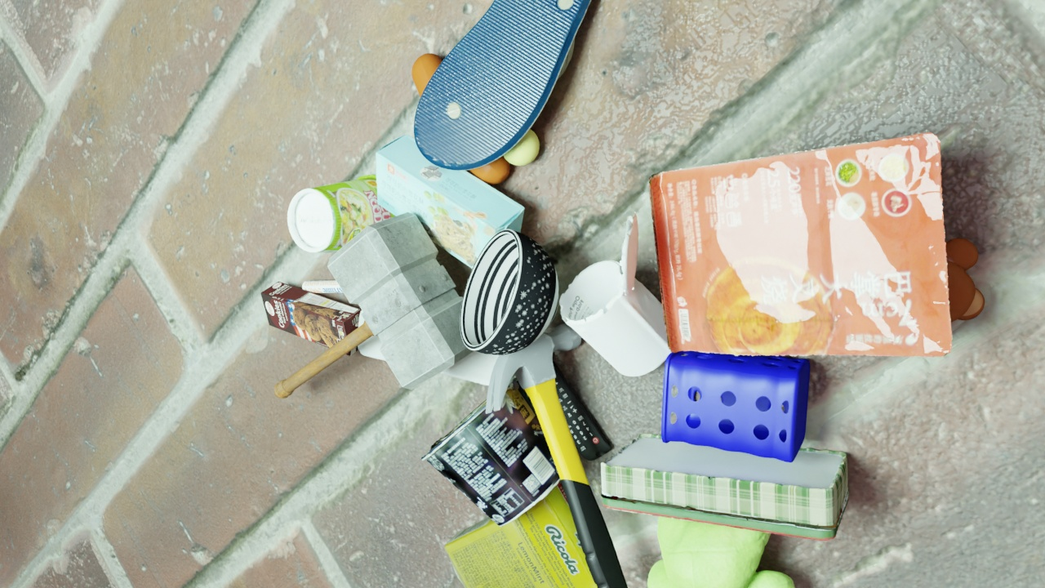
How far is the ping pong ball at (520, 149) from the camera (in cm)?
77.1
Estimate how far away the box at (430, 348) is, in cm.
87.2
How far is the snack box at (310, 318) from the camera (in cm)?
95.1
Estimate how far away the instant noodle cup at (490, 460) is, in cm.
79.4
